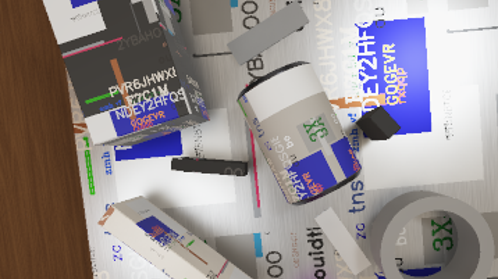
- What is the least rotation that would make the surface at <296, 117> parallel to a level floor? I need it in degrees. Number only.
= 5
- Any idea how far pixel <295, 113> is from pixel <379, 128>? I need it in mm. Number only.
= 69
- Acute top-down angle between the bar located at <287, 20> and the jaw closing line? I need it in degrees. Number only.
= 34
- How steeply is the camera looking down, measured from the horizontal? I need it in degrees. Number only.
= 84
